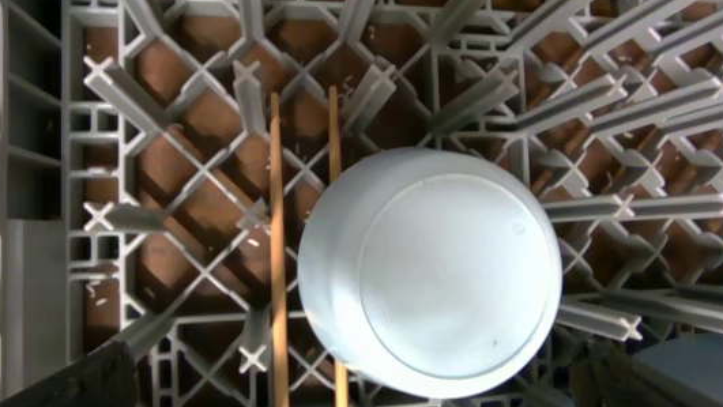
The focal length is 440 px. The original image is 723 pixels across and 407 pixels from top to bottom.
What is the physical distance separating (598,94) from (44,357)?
28.2 cm

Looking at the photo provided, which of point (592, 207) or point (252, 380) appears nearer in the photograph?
point (592, 207)

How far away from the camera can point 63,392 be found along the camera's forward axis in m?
0.07

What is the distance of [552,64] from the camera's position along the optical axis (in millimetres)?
277

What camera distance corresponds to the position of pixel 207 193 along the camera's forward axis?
0.811 ft

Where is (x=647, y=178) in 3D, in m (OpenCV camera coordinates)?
(0.178, -0.015, 0.282)

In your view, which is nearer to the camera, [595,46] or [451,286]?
[451,286]

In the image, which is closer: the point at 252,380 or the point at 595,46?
the point at 252,380

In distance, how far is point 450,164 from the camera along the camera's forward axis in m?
0.18

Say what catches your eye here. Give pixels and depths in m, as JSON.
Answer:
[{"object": "upside-down light blue bowl", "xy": [428, 270], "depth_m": 0.173}, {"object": "chopsticks", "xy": [277, 247], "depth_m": 0.231}, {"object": "dishwasher rack", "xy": [676, 136], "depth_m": 0.292}]

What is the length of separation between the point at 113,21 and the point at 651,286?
355 mm

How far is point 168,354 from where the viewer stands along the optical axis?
22.5 cm

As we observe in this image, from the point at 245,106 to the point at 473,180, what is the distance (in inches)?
4.11

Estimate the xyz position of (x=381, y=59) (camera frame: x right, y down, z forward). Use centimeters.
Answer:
(1.1, -8.1, 25.1)

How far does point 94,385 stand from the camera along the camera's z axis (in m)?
0.08

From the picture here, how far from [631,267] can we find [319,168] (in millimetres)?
202

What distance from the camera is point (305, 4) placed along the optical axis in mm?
251

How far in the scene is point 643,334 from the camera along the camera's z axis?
0.899ft
